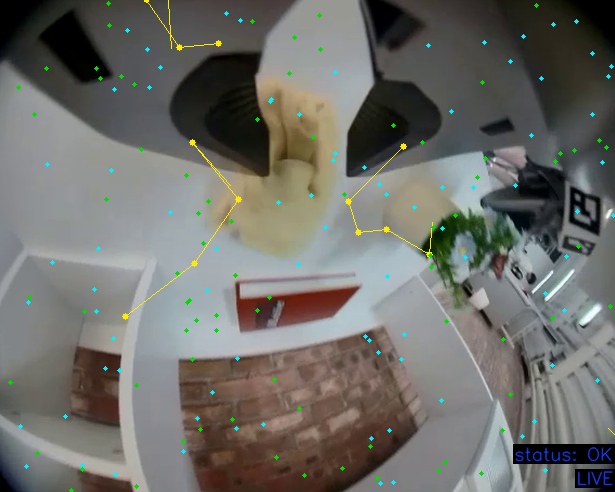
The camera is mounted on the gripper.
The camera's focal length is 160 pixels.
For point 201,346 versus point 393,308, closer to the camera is point 201,346.
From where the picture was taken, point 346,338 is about 56.5 centimetres away.
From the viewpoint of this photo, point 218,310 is 31.1 centimetres away.
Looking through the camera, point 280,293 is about 26.9 centimetres away.
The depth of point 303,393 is 36.6 centimetres.
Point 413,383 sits 42.3 centimetres from the camera.
